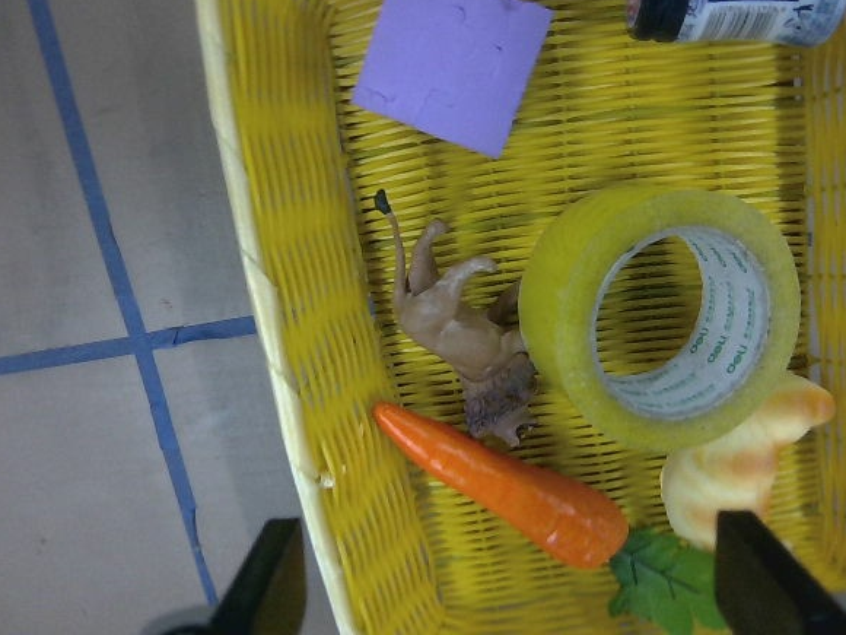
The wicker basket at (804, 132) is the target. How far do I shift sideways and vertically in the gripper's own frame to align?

147 mm to the right, 113 mm up

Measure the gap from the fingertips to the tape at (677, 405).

Roughly 152 mm

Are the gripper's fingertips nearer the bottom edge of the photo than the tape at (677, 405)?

Yes

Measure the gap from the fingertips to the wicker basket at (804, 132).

Roughly 247 mm

